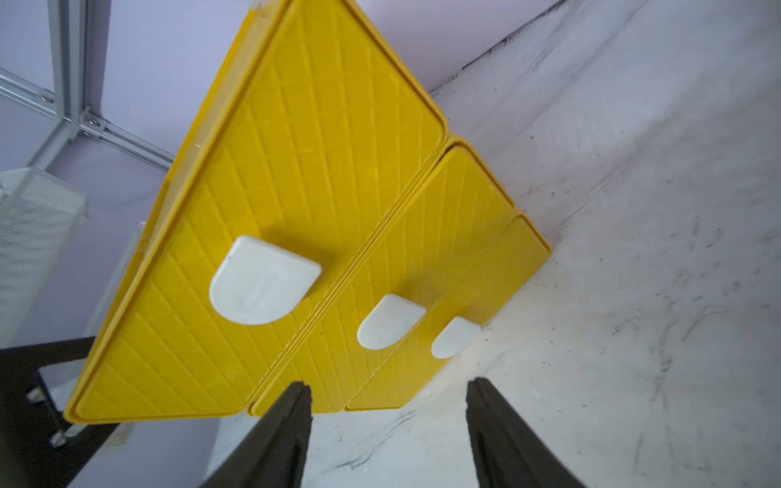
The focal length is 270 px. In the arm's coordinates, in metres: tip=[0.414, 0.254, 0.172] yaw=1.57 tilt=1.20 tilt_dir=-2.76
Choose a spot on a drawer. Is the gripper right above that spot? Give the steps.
Drawer: at (318, 133)
Spot straight below the gripper: (539, 413)
Gap right in the picture ≈ 0.013 m, ignoring height (the point only appears left of the landing spot because of the viewpoint)
Gap up in the picture ≈ 0.071 m
Picture right, in the arm's axes = (cos(yaw), sin(yaw)) = (cos(1.57), sin(1.57)) = (0.001, 1.000)
Picture up, in the arm's axes = (-sin(yaw), cos(yaw)) = (-1.000, 0.001)
Move = gap right × picture right + gap up × picture up = 0.013 × (0.001, 1.000) + 0.071 × (-1.000, 0.001) = (-0.071, 0.013) m
New position = tip + move = (0.414, 0.254) + (-0.071, 0.013) = (0.343, 0.267) m
Distance to move = √((-0.071)² + 0.013²) = 0.072 m
Lined up (within 0.02 m)? 0.072 ≥ 0.02, so no
